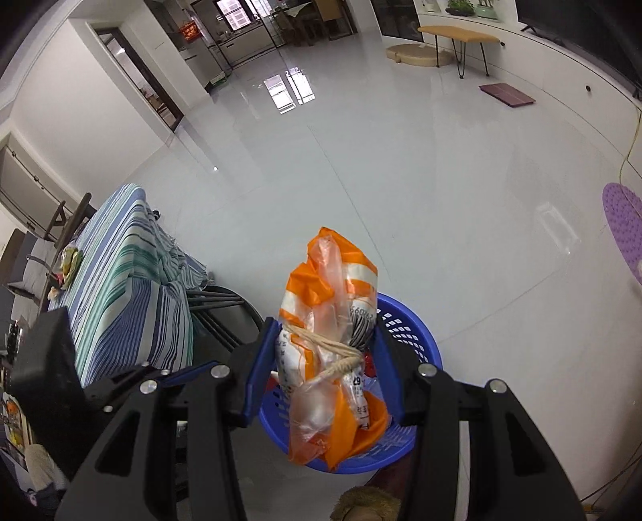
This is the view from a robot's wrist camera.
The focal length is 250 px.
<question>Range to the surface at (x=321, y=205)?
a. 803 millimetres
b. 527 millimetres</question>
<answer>a.</answer>
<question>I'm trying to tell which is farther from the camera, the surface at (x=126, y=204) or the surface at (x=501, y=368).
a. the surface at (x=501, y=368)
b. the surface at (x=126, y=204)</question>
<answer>a.</answer>
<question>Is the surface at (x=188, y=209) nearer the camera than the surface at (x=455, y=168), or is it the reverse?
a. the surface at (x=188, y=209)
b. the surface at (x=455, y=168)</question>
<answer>b.</answer>
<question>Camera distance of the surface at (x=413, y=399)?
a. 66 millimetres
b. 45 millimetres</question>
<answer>a.</answer>
